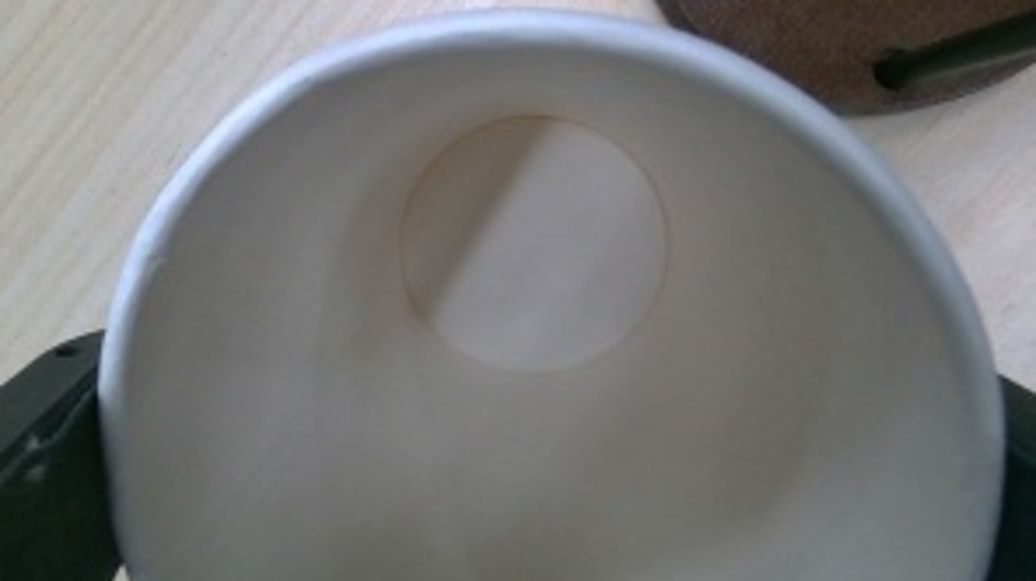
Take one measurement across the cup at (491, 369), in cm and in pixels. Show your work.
Physical size ≈ 7.6 cm
Edge pixels: (103, 369), (992, 369)
Apparent size = 992 - 103 = 889 px
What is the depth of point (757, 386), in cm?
9.6
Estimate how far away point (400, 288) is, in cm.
16.8
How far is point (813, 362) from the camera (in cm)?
8.5
